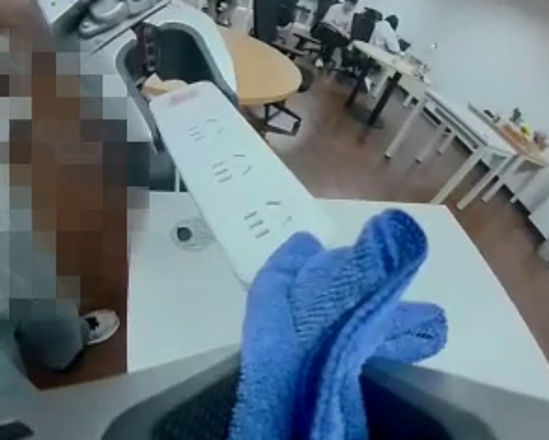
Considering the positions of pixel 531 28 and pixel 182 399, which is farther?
pixel 531 28

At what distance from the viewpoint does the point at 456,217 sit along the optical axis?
7.601ft

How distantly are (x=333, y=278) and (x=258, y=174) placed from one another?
7.9cm

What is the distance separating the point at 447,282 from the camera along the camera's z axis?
0.53m

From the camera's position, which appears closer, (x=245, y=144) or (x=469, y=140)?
(x=245, y=144)

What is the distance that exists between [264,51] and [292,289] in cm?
142.6

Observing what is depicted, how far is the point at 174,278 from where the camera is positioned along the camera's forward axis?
380 millimetres

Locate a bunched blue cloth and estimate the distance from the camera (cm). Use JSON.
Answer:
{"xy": [318, 392], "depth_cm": 7.9}

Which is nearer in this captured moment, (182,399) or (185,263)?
(182,399)

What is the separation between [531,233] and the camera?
2653 millimetres

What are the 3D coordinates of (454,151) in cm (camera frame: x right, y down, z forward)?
(257.8, -97.9, 349.4)

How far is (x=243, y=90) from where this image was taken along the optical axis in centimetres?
86.6

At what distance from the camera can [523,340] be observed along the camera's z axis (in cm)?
47.7

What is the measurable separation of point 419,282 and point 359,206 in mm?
213

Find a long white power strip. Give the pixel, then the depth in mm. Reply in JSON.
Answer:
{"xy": [234, 191], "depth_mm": 146}

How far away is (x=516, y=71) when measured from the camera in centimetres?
269.5

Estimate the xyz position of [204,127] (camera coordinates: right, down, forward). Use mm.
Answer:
(-47, -61, 180)

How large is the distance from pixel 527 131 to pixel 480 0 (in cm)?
225.9

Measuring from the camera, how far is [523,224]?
108.09 inches
